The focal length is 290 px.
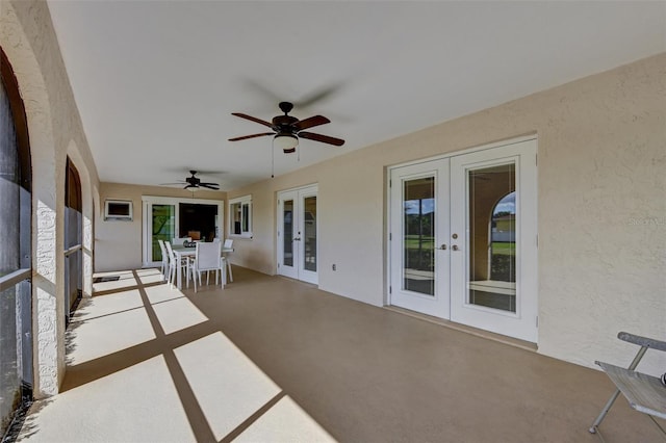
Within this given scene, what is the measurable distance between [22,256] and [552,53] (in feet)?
12.6

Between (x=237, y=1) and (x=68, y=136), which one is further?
(x=68, y=136)

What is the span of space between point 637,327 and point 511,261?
1012mm

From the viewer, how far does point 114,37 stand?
1.92 metres

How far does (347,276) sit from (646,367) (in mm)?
3380

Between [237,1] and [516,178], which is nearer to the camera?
[237,1]

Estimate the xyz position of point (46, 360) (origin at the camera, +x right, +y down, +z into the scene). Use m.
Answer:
(-1.92, 0.93, 1.95)

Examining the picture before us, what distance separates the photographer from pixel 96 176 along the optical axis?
6.15m

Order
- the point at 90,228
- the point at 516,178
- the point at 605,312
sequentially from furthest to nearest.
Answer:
the point at 90,228 > the point at 516,178 > the point at 605,312

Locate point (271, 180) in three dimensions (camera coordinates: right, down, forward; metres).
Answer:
(-1.48, -0.98, 6.95)

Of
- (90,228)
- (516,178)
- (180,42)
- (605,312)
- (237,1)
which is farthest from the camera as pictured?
(90,228)

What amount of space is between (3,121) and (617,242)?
4.20 metres

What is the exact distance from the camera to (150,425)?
1709mm

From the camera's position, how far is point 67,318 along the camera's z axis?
138 inches

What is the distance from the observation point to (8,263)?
173 cm

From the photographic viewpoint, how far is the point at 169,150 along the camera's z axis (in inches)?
182

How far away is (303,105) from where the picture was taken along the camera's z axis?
2906 millimetres

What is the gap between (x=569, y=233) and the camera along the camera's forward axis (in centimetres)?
251

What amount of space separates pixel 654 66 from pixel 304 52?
2.54 meters

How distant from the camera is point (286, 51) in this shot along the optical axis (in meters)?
2.05

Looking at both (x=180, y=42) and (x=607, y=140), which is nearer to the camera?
(x=180, y=42)

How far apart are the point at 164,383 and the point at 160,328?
1.35 m

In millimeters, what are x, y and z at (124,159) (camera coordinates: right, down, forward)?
(-3753, -1114, 5234)
